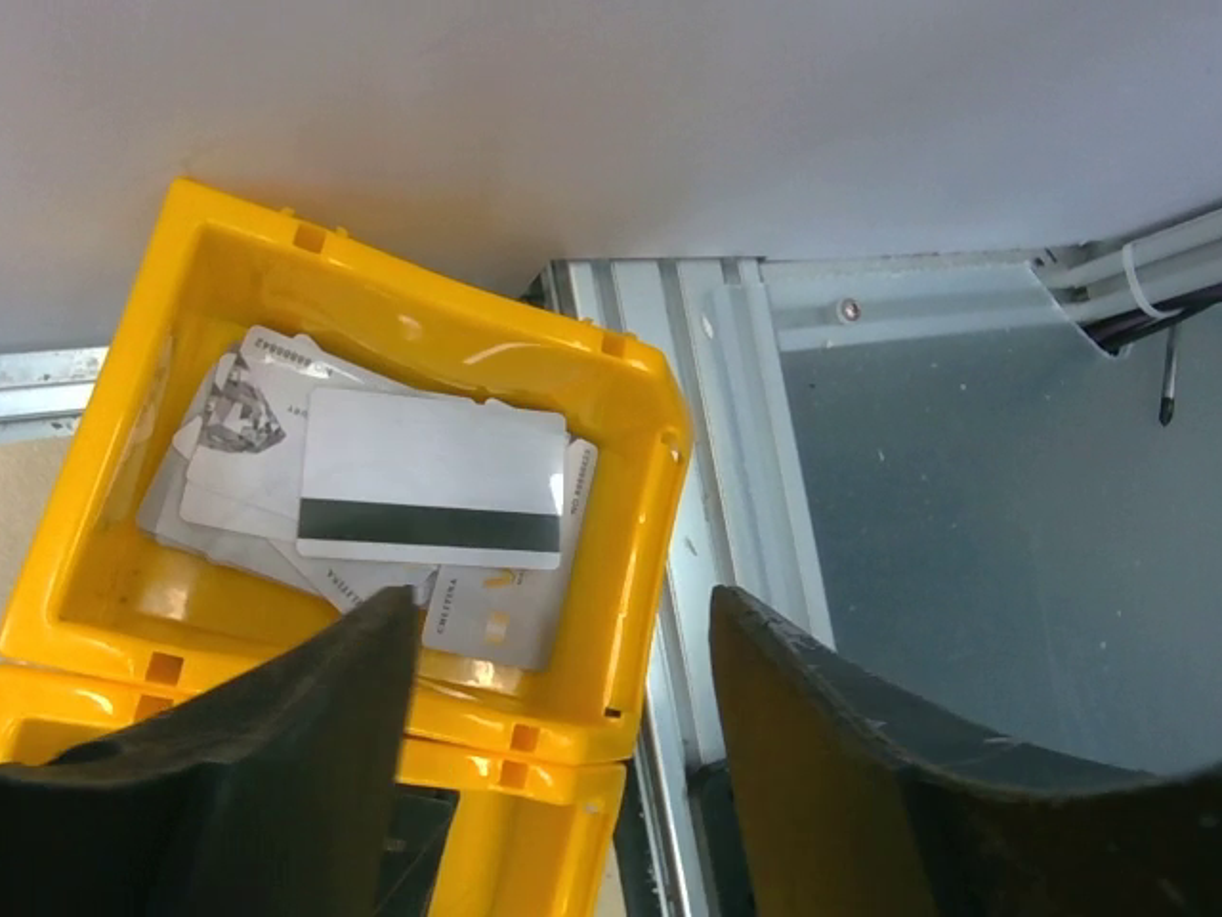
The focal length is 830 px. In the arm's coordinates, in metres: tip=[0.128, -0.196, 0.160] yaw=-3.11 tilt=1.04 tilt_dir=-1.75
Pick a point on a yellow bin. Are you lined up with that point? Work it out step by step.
Yellow bin: pixel (35, 725)
Where the gripper would land if it went straight down: (421, 622)
Gap right in the image ≈ -0.097 m
Gap up in the image ≈ -0.023 m
Image right, in the arm's axes = (cos(yaw), sin(yaw)) = (cos(-3.11), sin(-3.11)) = (-1.000, -0.032)
Image up, in the arm's axes = (-sin(yaw), cos(yaw)) = (0.032, -1.000)
Move = gap right · image right + gap up · image up = -0.097 · (-1.000, -0.032) + (-0.023) · (0.032, -1.000) = (0.096, 0.026) m
Target = tip + move = (0.128, -0.196) + (0.096, 0.026) = (0.224, -0.170) m
Distance to move = √(0.096² + 0.026²) = 0.099 m
Lined up (within 0.02 m)? 0.099 ≥ 0.02, so no
